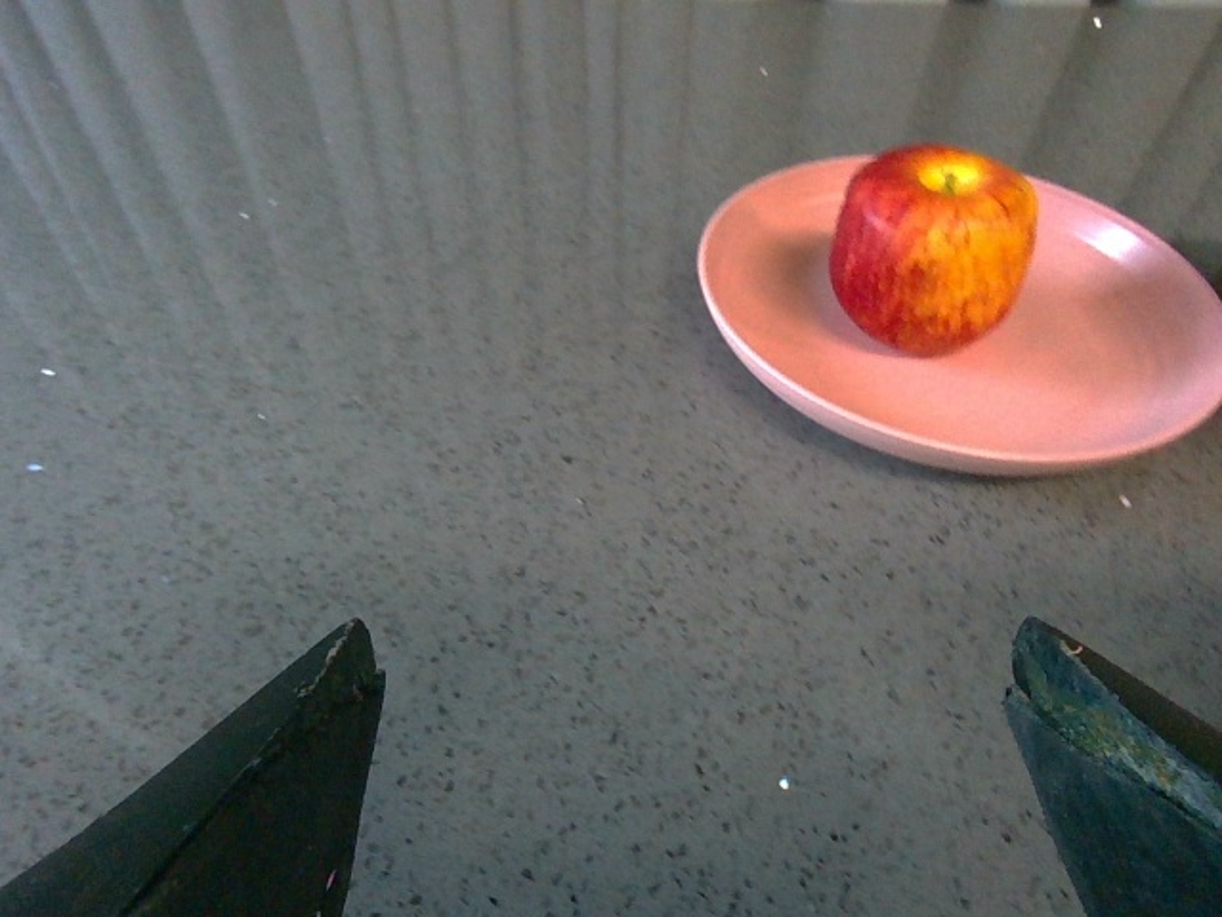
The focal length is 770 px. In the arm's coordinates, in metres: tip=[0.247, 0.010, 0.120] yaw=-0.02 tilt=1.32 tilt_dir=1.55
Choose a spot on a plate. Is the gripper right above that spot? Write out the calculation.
Plate: at (1100, 367)
Where the gripper would land: (642, 889)
Gap right in the image: about 0.181 m
Gap up in the image: about 0.181 m
Image right, in the arm's axes = (cos(yaw), sin(yaw)) = (cos(-0.02), sin(-0.02)) = (1.000, -0.020)
Image up, in the arm's axes = (-sin(yaw), cos(yaw)) = (0.020, 1.000)
Move = gap right * image right + gap up * image up = 0.181 * (1.000, -0.020) + 0.181 * (0.020, 1.000) = (0.185, 0.177) m
Goal = tip + move = (0.247, 0.010) + (0.185, 0.177) = (0.432, 0.187) m
Distance to move = sqrt(0.185^2 + 0.177^2) = 0.256 m
Lined up (within 0.02 m)? 0.256 >= 0.02, so no
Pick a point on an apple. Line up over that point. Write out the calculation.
Apple: at (936, 224)
Where the gripper would land: (642, 889)
Gap right in the image: about 0.098 m
Gap up in the image: about 0.179 m
Image right, in the arm's axes = (cos(yaw), sin(yaw)) = (cos(-0.02), sin(-0.02)) = (1.000, -0.020)
Image up, in the arm's axes = (-sin(yaw), cos(yaw)) = (0.020, 1.000)
Move = gap right * image right + gap up * image up = 0.098 * (1.000, -0.020) + 0.179 * (0.020, 1.000) = (0.102, 0.177) m
Goal = tip + move = (0.247, 0.010) + (0.102, 0.177) = (0.349, 0.187) m
Distance to move = sqrt(0.102^2 + 0.177^2) = 0.204 m
Lined up to begin with (within 0.02 m)? 0.204 >= 0.02, so no
